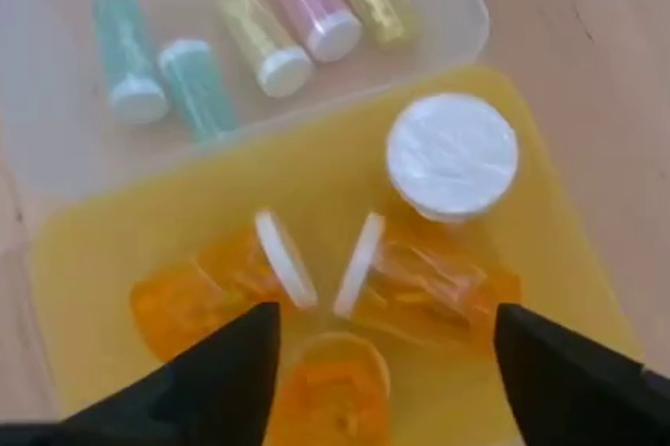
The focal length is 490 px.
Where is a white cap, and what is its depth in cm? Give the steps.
Position in the image: (454, 154)
Opposite edges: (386, 158), (518, 158)
Apparent size = 518 - 386 = 132 px
Real size ≈ 4.6 cm
Depth = focal length · real size / apparent size = 490 · 4.6 / 132 = 17.1 cm
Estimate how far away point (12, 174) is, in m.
0.246
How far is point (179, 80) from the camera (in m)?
0.235
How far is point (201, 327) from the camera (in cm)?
19.3
